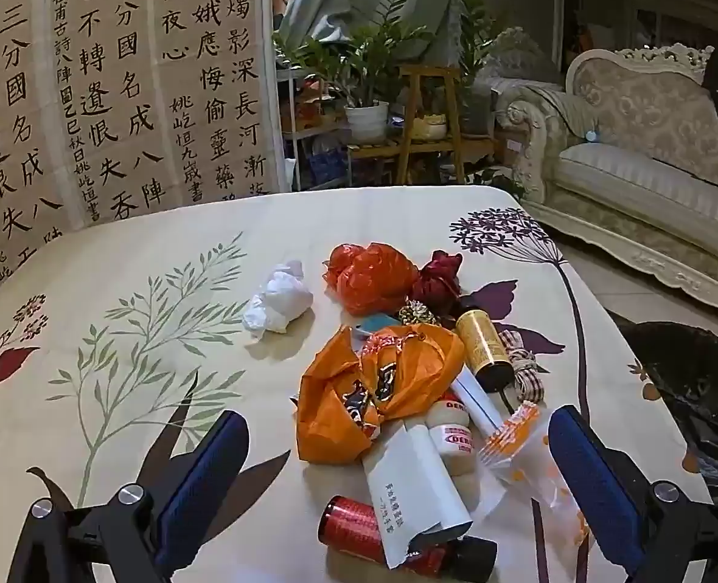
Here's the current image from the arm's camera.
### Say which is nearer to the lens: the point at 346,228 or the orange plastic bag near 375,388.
The orange plastic bag near 375,388 is the nearer one.

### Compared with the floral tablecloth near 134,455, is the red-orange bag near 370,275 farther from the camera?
yes

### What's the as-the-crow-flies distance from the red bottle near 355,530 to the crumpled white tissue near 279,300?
Approximately 15.8 cm.

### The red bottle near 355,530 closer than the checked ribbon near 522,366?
yes

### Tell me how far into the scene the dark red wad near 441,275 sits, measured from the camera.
About 25.3 cm.

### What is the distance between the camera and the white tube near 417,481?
13.0 cm from the camera.

